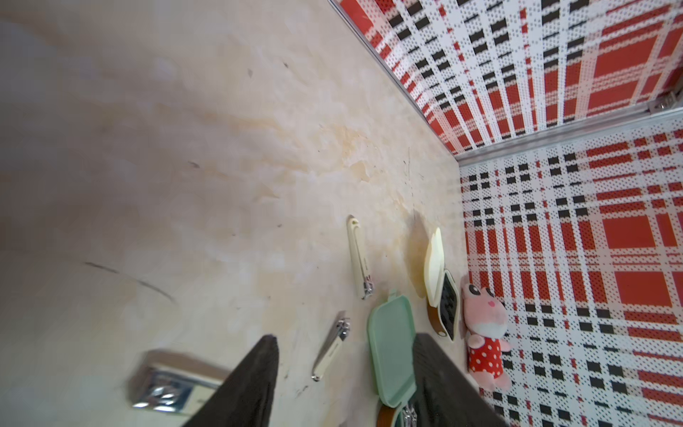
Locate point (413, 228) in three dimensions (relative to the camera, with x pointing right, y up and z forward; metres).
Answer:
(0.125, -0.029, 0.425)

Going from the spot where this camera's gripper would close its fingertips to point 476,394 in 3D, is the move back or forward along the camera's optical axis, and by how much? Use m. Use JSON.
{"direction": "back", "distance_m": 0.030}

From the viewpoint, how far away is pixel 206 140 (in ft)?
0.561

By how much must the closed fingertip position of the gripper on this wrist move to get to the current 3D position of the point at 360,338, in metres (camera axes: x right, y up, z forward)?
(0.019, -0.085, 0.178)

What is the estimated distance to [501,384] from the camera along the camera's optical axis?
0.529 metres

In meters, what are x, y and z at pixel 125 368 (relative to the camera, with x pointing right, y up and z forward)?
(-0.113, -0.076, 0.124)

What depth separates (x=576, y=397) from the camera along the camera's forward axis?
553 millimetres

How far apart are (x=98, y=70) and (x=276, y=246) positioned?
0.146 metres

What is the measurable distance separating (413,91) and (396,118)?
163mm

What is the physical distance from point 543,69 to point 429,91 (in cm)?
21.8

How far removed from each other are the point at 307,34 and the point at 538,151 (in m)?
0.728

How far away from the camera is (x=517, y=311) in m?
0.651

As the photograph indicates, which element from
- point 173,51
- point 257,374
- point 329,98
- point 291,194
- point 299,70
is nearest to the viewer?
point 257,374

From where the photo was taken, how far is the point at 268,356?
83 millimetres

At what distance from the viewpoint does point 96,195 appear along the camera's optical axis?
4.88 inches

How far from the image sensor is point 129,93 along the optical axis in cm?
14.0

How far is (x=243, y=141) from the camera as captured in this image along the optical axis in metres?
0.193

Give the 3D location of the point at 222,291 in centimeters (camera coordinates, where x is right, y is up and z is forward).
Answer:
(-8.4, -5.2, 16.6)

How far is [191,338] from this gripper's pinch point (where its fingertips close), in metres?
0.110

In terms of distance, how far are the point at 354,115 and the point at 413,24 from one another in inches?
8.91

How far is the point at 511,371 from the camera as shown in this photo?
63.6cm

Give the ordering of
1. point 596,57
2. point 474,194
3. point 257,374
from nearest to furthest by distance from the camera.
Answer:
point 257,374 → point 596,57 → point 474,194

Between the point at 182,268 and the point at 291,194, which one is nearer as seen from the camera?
the point at 182,268

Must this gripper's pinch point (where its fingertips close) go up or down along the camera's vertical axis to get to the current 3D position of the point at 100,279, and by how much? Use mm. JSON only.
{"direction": "up", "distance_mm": 18}

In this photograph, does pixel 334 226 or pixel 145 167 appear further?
pixel 334 226

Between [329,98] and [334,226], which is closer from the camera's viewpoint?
[334,226]

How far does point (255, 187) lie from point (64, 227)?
105mm
